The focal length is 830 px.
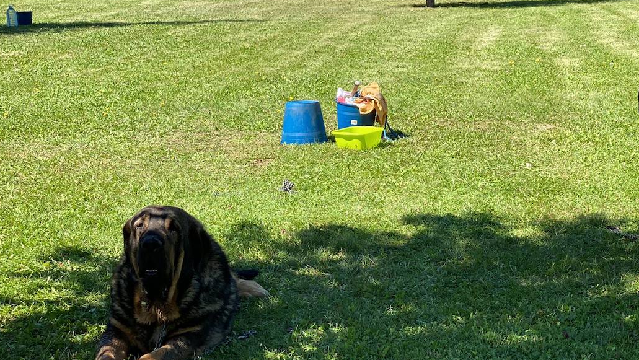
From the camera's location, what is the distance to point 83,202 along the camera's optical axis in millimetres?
8151

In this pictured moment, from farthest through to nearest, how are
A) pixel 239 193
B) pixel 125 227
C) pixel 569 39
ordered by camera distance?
pixel 569 39
pixel 239 193
pixel 125 227

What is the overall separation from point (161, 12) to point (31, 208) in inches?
742

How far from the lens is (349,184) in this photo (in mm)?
8714

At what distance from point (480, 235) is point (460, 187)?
152 centimetres

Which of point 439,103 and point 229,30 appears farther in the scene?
point 229,30

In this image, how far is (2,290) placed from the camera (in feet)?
19.6

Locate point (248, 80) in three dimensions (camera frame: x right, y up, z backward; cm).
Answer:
(-127, 179, -1491)

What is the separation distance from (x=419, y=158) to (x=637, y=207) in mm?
2747

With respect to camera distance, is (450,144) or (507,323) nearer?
(507,323)

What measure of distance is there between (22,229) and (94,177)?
1.78 meters

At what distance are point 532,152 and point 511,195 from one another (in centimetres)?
197

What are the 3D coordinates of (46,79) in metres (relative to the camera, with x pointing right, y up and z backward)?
(-4.80, 1.76, -14.65)

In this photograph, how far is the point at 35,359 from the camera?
494 centimetres

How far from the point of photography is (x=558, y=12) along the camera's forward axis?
24.7 meters

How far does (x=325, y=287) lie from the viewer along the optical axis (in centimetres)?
604

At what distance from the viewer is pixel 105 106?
1275 centimetres

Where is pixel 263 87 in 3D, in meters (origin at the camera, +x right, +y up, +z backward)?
(-0.97, 1.59, -14.25)

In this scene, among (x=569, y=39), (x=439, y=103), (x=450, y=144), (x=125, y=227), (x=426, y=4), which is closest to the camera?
(x=125, y=227)

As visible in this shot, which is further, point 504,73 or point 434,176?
point 504,73

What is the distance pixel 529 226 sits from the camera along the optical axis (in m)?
7.35

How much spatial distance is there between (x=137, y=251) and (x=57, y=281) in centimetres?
188

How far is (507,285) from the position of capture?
6025 millimetres
